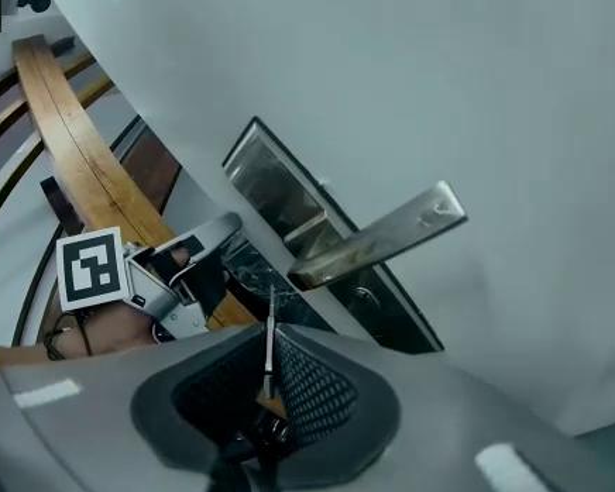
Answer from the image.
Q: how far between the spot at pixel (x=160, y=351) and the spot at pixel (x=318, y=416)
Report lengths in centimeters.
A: 7 cm
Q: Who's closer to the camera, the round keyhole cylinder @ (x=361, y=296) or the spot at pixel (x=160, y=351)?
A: The spot at pixel (x=160, y=351)
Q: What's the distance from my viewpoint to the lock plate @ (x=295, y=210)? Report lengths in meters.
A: 0.19 m
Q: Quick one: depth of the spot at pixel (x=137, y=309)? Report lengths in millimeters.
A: 148 mm
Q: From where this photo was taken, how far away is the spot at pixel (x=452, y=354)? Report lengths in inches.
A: 9 in
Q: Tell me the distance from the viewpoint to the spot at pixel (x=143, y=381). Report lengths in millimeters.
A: 49 mm
